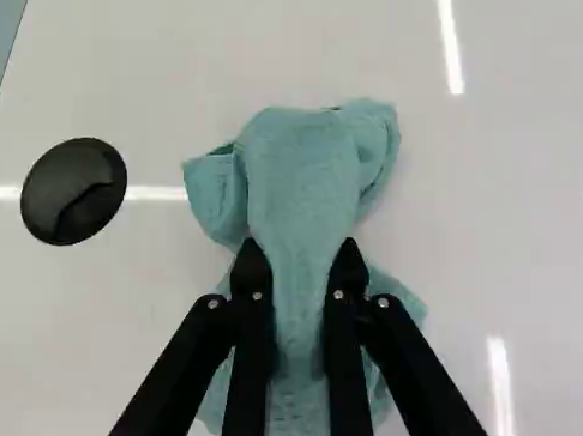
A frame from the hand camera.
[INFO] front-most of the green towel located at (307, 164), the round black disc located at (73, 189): The green towel
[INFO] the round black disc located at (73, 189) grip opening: 9.1 centimeters
